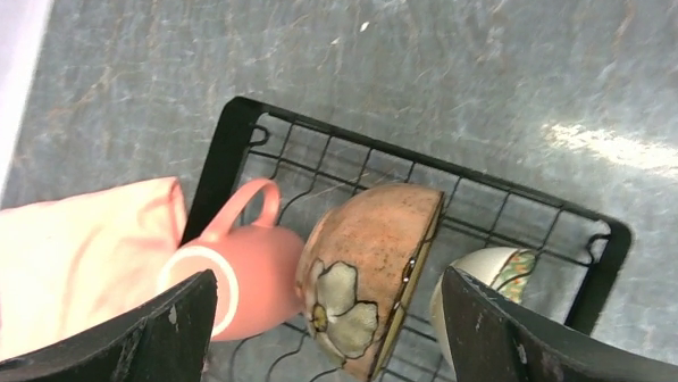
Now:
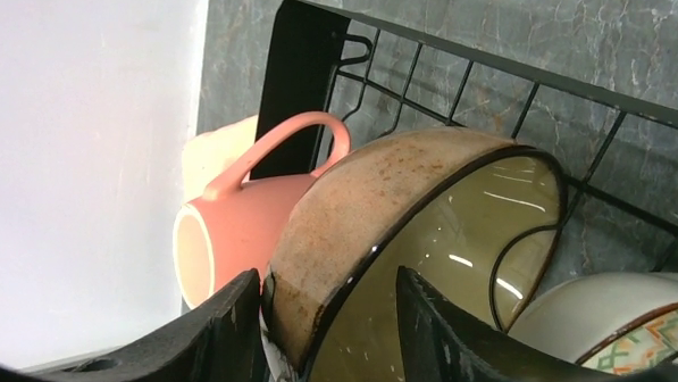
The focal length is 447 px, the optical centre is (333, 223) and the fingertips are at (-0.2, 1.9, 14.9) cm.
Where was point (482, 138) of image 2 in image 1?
[429, 188]
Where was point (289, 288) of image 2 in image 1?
[374, 267]
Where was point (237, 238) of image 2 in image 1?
[249, 271]
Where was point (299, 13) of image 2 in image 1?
[240, 105]
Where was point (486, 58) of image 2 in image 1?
[386, 147]
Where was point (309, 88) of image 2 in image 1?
[231, 161]
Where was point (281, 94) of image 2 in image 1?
[217, 165]
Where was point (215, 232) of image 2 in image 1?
[234, 264]
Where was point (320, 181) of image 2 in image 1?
[356, 211]
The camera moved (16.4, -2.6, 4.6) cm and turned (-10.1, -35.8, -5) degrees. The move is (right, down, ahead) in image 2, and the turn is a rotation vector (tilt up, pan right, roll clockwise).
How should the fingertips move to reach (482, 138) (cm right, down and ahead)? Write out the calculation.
Match in image 1: (429, 188)
Lens distortion: small
With the camera's turn undone = (429, 188) rotated by (10.1, 35.8, 5) degrees = (852, 97)
Disparity in x = 852 - 482 = 370 px
Pixels from centre = 852 - 333 = 519 px
Depth = (focal length * move right - pixels from centre * move ahead) / disparity = (447 * 16.4 - 519 * 4.6) / 370 = (7330.8 - 2387.4) / 370 = 4943.4 / 370 = 13.4 cm
Right of the camera = (x - centre x) * depth / focal length = (482 - 333) * 13.4 / 447 = 4.5 cm
Down from the camera = (y - centre y) * depth / focal length = (138 - 223) * 13.4 / 447 = -2.5 cm
From the fingertips = (right, down, depth) - fingertips = (4.5, -2.5, 13.4) - (-0.2, 1.9, 14.9) = (4.7, -4.4, -1.5) cm
Between the fingers? no
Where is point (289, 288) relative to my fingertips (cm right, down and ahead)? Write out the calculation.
Match in image 1: (374, 267)
Lens distortion: small
With the camera's turn undone = (374, 267) rotated by (10.1, 35.8, 5) degrees = (720, 206)
Disparity in x = 720 - 289 = 431 px
Pixels from centre = 720 - 333 = 387 px
Depth = (focal length * move right - pixels from centre * move ahead) / disparity = (447 * 16.4 - 387 * 4.6) / 431 = (7330.8 - 1780.2) / 431 = 5550.6 / 431 = 12.9 cm
Right of the camera = (x - centre x) * depth / focal length = (289 - 333) * 12.9 / 447 = -1.3 cm
Down from the camera = (y - centre y) * depth / focal length = (288 - 223) * 12.9 / 447 = 1.9 cm
From the fingertips = (right, down, depth) - fingertips = (-1.3, 1.9, 12.9) - (-0.2, 1.9, 14.9) = (-1.1, 0.0, -2.0) cm
Between the fingers? maybe
